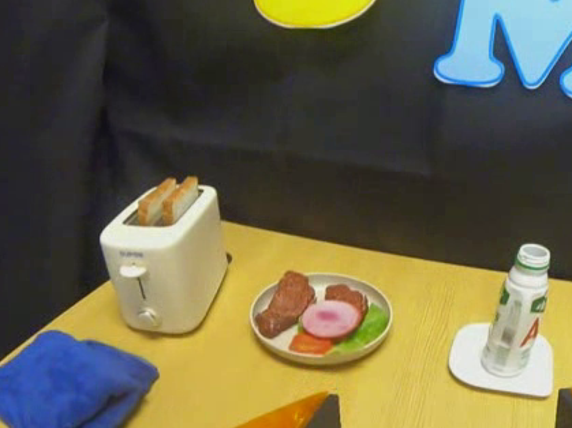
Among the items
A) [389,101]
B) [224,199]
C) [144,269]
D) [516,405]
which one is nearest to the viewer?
[516,405]

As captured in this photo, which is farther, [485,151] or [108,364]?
[485,151]

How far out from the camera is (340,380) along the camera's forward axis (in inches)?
20.23

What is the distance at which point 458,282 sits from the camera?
0.705m

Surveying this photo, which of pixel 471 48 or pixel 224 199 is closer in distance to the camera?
pixel 471 48

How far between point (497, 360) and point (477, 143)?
0.390 meters

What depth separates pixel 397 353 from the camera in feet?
1.805

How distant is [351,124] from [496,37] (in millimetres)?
292

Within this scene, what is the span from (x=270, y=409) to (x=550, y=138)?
0.596 meters

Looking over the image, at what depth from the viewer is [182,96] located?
2.979ft

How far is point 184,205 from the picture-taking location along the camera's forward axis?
652mm

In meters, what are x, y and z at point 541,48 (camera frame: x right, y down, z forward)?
(0.355, -0.293, 0.544)

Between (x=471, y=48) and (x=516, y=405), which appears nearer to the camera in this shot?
(x=516, y=405)

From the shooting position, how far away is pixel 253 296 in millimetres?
710

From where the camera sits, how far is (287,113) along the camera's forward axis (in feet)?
2.630

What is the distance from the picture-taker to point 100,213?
1113 mm

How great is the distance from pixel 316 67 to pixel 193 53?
11.27 inches

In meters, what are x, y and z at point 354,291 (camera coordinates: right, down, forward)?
(0.095, 0.127, 0.635)

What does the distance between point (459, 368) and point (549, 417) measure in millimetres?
136

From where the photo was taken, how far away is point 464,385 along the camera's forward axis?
0.475m

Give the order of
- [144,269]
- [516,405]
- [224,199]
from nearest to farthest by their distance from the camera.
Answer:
[516,405] < [144,269] < [224,199]

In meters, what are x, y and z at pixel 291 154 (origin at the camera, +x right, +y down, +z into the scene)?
(0.007, -0.125, 0.831)

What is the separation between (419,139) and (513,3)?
29.7 cm
